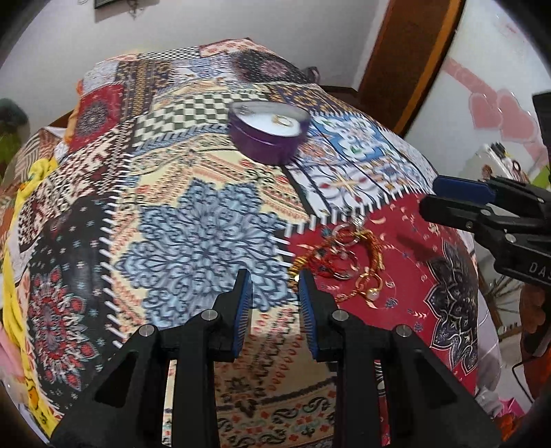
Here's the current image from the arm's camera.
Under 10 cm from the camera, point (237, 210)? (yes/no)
no
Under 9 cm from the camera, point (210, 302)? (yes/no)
no
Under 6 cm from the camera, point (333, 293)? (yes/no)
no
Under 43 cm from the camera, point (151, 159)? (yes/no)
yes
